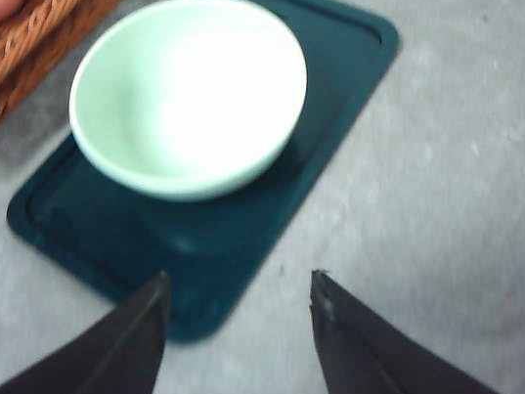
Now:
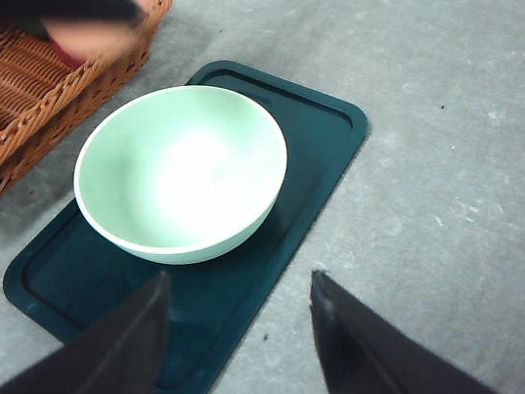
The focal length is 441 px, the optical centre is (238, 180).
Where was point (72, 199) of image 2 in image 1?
[74, 128]
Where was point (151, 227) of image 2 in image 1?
[158, 157]
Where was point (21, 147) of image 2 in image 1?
[13, 72]
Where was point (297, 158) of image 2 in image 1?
[318, 80]
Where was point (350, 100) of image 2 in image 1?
[379, 11]
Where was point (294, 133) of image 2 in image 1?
[315, 51]
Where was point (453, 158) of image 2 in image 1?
[494, 77]
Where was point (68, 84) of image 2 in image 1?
out of view
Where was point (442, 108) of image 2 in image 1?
[485, 19]
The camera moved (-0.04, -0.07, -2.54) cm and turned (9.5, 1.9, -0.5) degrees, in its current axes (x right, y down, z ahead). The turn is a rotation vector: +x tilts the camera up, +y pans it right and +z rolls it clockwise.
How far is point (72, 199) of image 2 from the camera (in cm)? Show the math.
In image 1: (74, 128)
Lens distortion: small
Without the rotation = (74, 128) rotated by (-9.5, -1.9, 0.5) degrees = (58, 200)
Shift in x = 58 - 72 = -14 px
Pixels from centre = 58 - 238 = -180 px
Depth = (focal length * move right - pixels from centre * move ahead) / shift = (441 * (-0.04) - (-180) * (-2.54)) / (-14) = (-17.64 - 457.2) / (-14) = -474.84 / (-14) = 33.9 cm
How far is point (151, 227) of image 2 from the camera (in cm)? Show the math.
In image 1: (158, 157)
Lens distortion: small
Without the rotation = (158, 157) rotated by (-9.5, -1.9, 0.5) degrees = (142, 230)
Shift in x = 142 - 151 = -9 px, too small to triangulate
Estimated depth ≈ 31.1 cm
